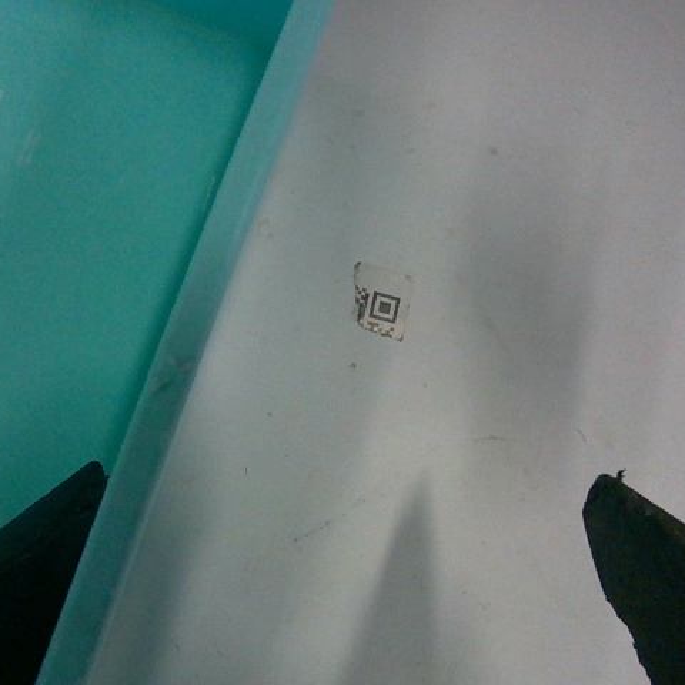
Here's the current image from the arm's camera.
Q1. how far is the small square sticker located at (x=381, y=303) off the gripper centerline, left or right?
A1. 1.4 centimeters right, more or less.

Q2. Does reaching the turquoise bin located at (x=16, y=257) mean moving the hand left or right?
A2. Pretty sure it's left.

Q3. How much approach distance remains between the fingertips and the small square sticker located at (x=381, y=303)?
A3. Approximately 6.7 centimeters.

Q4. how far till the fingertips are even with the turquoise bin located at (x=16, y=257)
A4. Approx. 6.3 centimeters.

